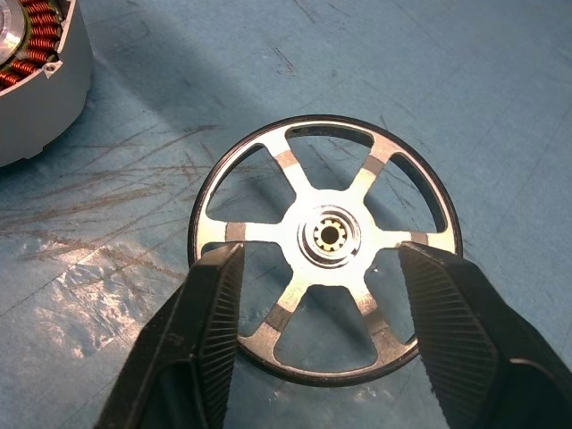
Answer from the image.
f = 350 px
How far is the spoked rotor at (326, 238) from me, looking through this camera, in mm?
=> ~110 millimeters.
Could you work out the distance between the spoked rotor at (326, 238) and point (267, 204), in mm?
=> ~37 millimeters.
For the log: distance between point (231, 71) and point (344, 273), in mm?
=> ~112 millimeters.
